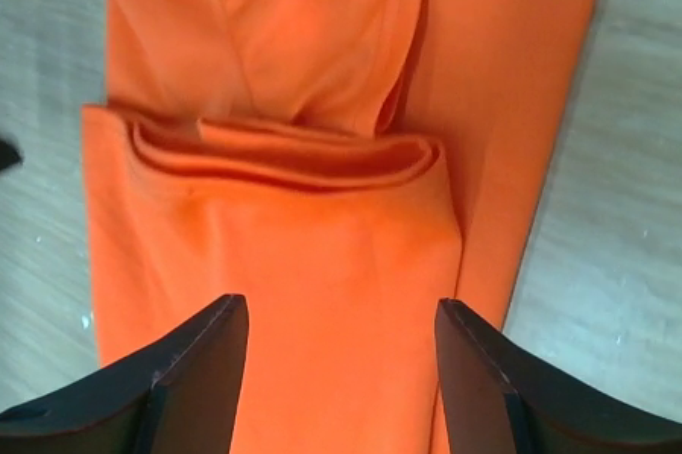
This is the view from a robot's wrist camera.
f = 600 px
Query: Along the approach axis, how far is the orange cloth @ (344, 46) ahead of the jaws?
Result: 11 cm
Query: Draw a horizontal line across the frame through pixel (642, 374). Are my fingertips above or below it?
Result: above
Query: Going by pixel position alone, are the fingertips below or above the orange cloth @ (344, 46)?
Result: below
